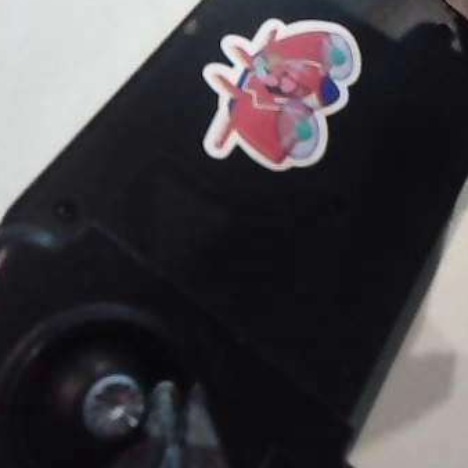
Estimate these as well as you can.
Question: how much do we translate the arm in the plane normal to the approach direction to target the reddish sticker at pixel (288, 78)
Give it in millimeters. Answer in JSON. Count right and down as positive.
Answer: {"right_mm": 20, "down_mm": -25}

Question: What's the range from the camera to the reddish sticker at pixel (288, 78) in millimeters? Answer in JSON.
Answer: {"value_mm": 147}

